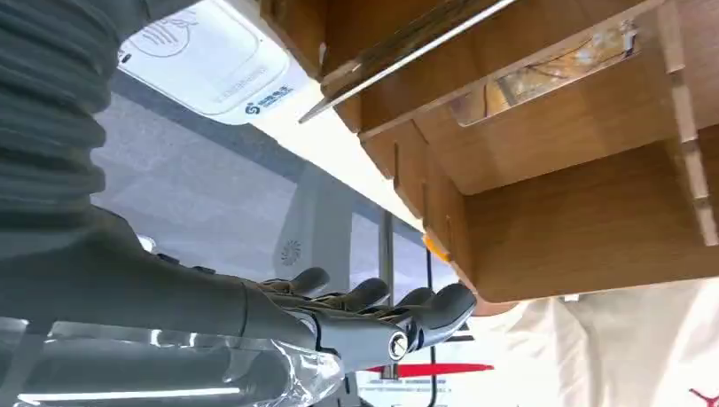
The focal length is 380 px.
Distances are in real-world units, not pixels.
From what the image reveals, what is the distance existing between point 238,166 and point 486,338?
4.676ft

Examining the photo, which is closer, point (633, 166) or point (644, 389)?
point (633, 166)

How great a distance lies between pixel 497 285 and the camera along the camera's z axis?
19.4cm

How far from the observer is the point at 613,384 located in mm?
558

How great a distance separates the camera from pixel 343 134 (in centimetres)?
30.1

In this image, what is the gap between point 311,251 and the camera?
4.039ft

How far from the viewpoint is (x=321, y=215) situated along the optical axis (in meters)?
1.29

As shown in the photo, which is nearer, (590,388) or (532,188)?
(532,188)

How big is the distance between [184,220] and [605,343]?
226.2 centimetres

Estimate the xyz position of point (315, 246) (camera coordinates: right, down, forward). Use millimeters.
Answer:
(-144, 141, 1249)

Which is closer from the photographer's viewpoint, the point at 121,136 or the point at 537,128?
the point at 537,128

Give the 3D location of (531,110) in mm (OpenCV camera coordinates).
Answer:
(79, -43, 176)

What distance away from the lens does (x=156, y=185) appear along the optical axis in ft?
6.31

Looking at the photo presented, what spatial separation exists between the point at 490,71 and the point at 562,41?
2.1cm

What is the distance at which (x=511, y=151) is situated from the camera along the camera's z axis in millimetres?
195

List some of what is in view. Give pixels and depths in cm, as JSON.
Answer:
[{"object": "box", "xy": [586, 214], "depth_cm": 17.9}, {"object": "card", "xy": [550, 70], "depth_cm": 16.0}]

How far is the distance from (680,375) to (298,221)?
104.0cm

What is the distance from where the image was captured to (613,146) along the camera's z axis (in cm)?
17.9
